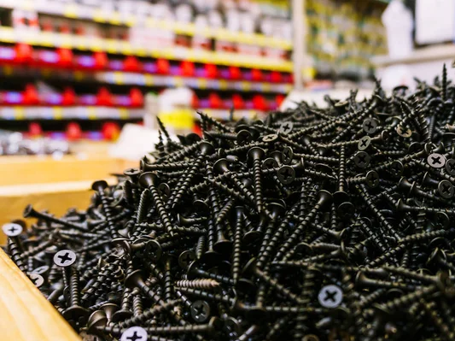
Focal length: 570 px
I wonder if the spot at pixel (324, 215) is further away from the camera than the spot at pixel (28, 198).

No.

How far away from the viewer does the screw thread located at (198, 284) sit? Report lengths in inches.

8.9

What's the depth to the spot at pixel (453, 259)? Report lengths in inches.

9.0

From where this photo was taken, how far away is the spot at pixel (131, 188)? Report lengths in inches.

10.0

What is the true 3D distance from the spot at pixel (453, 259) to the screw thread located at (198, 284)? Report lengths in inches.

4.0

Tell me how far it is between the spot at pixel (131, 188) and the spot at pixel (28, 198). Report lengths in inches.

3.7

